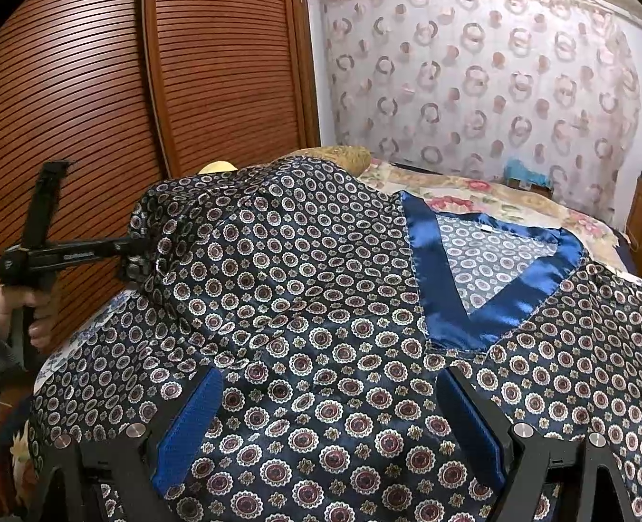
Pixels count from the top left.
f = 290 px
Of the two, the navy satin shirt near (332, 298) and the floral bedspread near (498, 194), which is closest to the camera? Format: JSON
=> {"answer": "navy satin shirt"}
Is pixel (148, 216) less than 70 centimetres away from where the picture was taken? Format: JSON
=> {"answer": true}
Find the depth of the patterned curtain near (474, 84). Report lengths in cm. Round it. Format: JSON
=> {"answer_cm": 146}
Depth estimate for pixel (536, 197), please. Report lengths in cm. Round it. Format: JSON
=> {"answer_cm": 107}
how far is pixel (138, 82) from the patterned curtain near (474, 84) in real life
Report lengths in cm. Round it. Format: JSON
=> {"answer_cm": 180}
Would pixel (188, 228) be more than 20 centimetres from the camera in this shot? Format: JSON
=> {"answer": true}
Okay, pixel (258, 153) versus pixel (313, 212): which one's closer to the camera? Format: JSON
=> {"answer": "pixel (313, 212)"}
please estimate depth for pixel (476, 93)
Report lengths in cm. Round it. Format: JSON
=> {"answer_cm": 148}
